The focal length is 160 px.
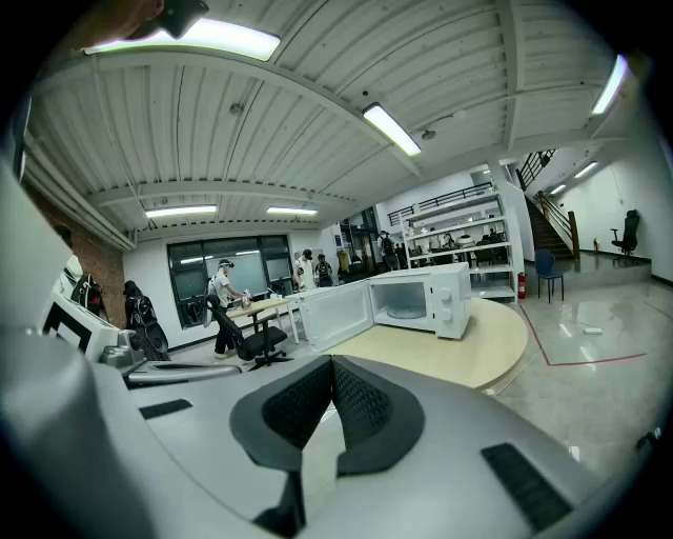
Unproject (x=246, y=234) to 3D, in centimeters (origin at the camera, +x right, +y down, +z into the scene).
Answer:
(-251.0, -119.2, 418.4)

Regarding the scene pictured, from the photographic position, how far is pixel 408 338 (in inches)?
23.86

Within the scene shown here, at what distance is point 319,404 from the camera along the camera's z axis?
8.5 cm

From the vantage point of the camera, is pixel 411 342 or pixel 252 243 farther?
pixel 252 243

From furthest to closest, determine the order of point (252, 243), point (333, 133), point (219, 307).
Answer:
point (252, 243), point (333, 133), point (219, 307)

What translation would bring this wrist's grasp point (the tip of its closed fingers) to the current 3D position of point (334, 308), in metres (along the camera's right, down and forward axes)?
(0.013, 0.098, 0.599)

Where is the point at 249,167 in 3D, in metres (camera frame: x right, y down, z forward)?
(-1.324, -1.701, 2.060)

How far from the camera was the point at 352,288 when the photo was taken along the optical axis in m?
0.760

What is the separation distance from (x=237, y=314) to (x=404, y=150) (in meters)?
3.285

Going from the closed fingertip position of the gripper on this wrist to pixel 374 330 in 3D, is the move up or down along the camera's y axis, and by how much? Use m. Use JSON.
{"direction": "down", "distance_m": 0.224}

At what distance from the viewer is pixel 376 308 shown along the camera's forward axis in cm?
83.5

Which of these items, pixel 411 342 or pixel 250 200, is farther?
pixel 250 200

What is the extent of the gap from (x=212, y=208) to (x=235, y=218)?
1.511 metres

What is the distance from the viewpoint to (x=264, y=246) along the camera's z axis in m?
4.570

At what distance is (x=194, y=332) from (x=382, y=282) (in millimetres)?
4475

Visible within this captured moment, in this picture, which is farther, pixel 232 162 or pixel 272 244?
pixel 272 244

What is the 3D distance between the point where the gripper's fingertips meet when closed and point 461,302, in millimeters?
564

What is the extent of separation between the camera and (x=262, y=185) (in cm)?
258.4

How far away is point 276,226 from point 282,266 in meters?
1.247

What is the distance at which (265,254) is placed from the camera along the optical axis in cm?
457.5

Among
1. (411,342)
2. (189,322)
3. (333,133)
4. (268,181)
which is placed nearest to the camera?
(411,342)

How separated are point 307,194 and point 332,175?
28.98 inches

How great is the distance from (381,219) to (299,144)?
4.580 meters

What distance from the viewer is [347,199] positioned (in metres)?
4.092

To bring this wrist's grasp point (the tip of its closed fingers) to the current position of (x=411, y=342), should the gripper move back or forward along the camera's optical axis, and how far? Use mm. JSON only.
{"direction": "forward", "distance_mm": 461}

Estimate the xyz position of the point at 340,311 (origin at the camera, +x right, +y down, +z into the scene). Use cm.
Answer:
(3.0, 16.4, 71.9)

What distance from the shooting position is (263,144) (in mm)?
1676
